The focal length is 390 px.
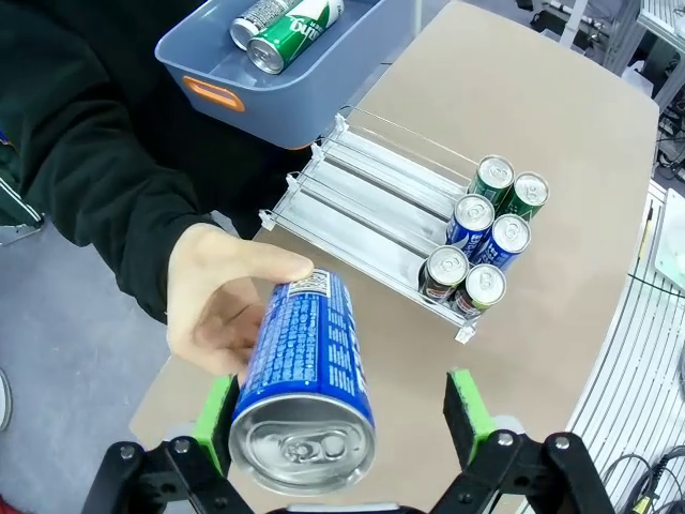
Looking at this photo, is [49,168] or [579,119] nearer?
[49,168]

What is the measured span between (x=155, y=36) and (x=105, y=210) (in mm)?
248

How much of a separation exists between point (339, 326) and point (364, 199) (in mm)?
497

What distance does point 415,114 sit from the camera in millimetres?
687

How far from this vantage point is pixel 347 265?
60.6 cm

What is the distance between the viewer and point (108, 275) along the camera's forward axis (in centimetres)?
163.8

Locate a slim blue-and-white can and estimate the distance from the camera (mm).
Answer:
(304, 374), 116 mm

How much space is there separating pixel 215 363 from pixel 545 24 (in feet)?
8.73

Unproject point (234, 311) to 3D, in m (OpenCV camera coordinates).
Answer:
(-0.082, 0.038, 0.279)

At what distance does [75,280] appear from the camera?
164.5 centimetres

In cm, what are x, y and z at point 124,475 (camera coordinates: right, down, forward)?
(-5.7, 5.6, 7.6)

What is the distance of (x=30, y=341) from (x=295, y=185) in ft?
6.32

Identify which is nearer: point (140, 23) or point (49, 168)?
point (49, 168)

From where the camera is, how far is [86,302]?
1.60 meters

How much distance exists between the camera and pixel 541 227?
23.46 inches

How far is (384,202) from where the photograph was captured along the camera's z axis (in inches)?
24.82

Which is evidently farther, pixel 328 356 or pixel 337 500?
pixel 337 500

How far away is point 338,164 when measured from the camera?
2.176 feet
